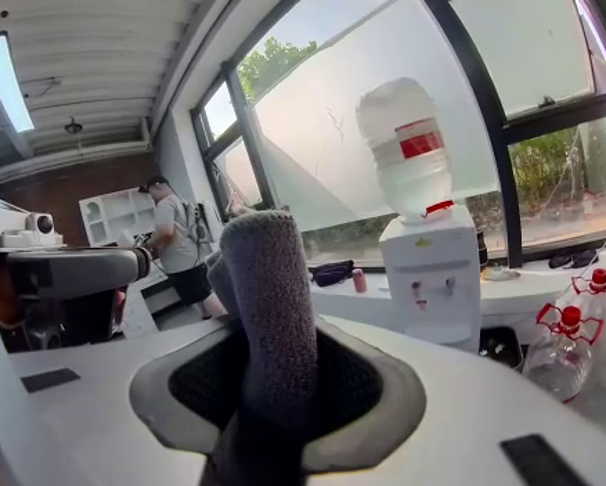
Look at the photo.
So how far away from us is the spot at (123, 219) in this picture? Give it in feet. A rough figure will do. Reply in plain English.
Approximately 7 ft.

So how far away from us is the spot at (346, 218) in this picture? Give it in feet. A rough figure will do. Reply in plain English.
Approximately 5 ft.

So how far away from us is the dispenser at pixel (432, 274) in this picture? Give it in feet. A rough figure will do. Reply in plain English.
Approximately 2 ft.

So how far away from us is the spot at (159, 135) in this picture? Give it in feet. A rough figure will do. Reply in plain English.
Approximately 8 ft.

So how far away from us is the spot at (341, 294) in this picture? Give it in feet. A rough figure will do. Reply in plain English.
Approximately 5 ft.

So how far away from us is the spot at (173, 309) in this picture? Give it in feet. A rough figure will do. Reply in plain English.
Approximately 10 ft.

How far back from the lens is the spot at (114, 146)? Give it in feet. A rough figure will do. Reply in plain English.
7 ft or so.

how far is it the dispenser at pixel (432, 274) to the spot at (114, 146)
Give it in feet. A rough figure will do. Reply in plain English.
They're about 12 ft apart.

